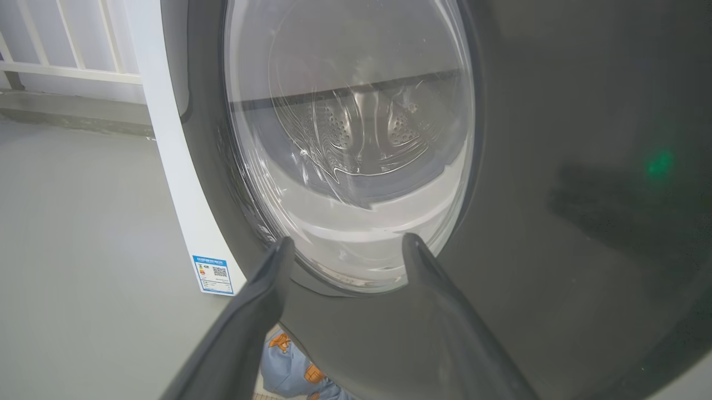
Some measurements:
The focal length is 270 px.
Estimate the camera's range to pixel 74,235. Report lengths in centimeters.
68.9 centimeters, roughly.

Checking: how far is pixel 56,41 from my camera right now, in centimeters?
The depth is 87.4 centimeters.

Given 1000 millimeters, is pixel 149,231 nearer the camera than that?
yep

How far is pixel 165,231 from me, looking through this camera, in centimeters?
Roughly 74.7 centimeters.

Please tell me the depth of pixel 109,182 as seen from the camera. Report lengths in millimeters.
I'd say 899 millimeters.

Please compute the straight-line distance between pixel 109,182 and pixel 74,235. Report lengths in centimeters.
Around 27.3 centimeters.

